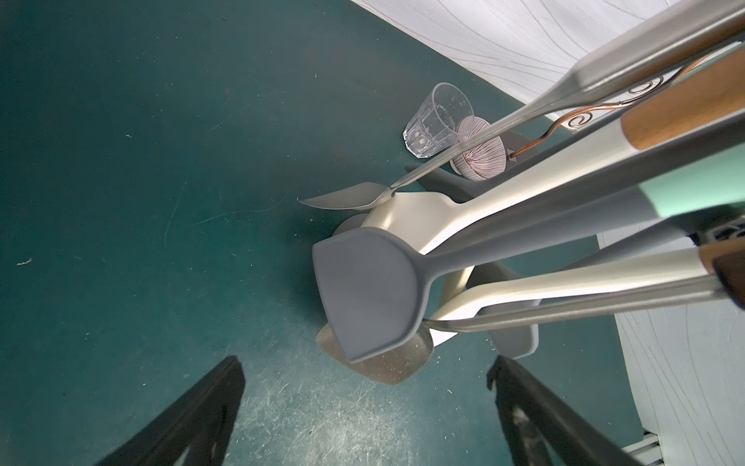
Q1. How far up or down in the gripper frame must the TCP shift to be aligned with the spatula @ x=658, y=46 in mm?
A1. Up: 99 mm

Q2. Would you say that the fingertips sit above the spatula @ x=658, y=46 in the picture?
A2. No

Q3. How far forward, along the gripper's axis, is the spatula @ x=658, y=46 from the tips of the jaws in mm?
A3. 44 mm

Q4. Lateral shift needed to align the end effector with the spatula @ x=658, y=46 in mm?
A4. Right: 100 mm

